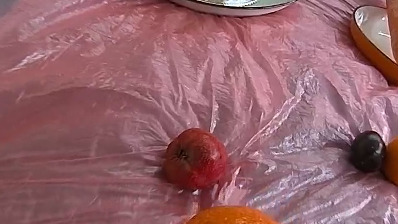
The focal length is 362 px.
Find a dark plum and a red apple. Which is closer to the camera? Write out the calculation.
Dark plum: pixel (368, 151), depth ≈ 23.3 cm
Red apple: pixel (196, 159), depth ≈ 18.6 cm
Depths: 18.6 < 23.3
Closer to the camera: red apple
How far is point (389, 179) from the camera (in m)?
0.241
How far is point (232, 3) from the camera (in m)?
0.323
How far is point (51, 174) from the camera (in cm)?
17.3
